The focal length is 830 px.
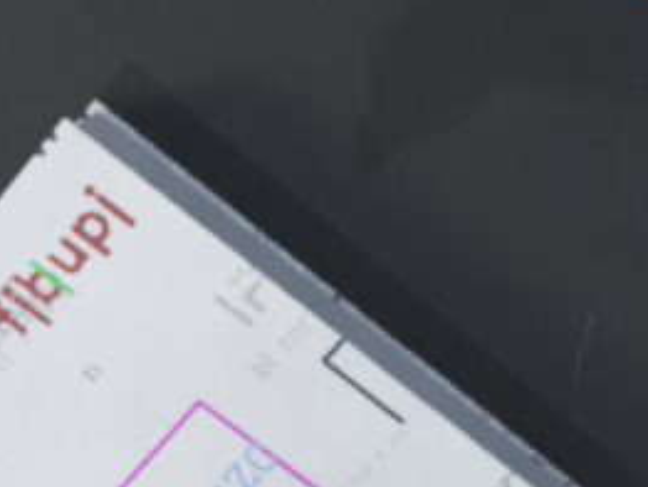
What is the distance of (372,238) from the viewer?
0.692 feet

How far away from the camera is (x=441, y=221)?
0.210 meters

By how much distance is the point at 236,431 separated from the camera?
196mm

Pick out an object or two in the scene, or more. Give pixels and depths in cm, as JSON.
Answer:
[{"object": "book", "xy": [186, 443], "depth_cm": 19.7}]

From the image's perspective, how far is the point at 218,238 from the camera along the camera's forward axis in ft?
0.616

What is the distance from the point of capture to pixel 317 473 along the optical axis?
20.0cm

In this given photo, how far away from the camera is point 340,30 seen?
19.4 cm
